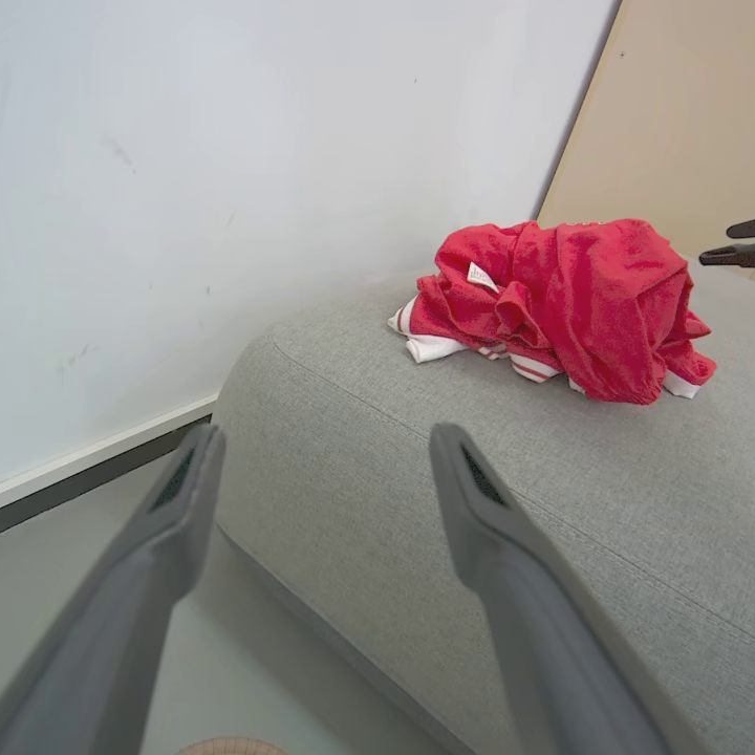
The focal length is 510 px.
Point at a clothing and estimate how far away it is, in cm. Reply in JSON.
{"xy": [566, 305], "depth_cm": 39.1}
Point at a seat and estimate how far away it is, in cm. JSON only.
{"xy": [587, 525], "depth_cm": 34.1}
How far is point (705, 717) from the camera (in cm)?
29.4
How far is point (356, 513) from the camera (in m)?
0.417
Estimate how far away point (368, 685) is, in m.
0.550
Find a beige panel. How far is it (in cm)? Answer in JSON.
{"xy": [745, 106], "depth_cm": 112.8}
